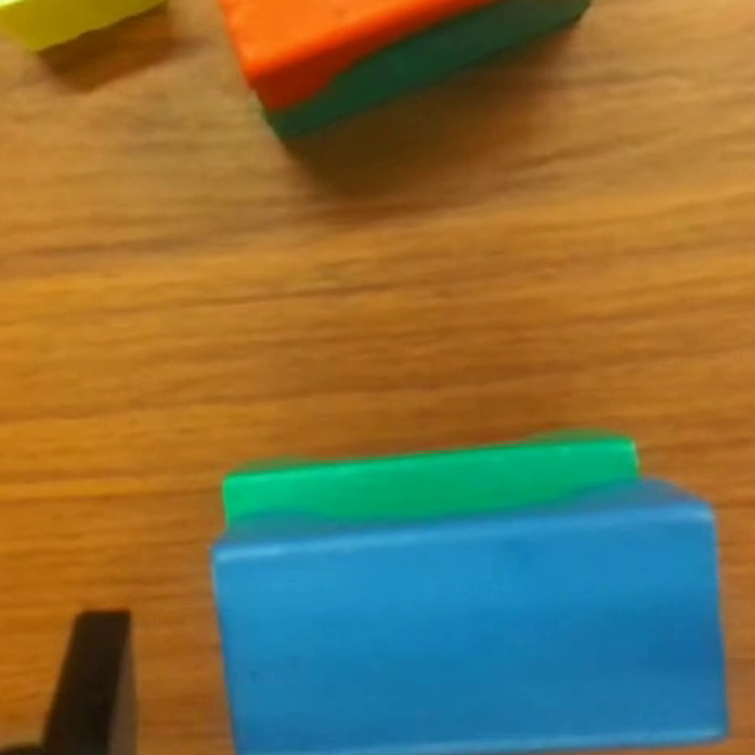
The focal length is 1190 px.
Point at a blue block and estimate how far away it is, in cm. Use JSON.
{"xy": [478, 634], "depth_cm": 16.1}
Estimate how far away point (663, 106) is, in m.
0.220
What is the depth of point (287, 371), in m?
0.238
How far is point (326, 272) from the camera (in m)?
0.234
